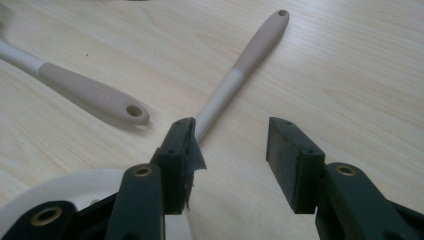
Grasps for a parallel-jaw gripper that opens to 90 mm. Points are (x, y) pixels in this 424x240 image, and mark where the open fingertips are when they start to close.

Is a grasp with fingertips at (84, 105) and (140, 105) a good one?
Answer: No

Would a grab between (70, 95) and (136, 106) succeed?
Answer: No

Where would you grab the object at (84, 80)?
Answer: [[58, 104], [92, 71]]

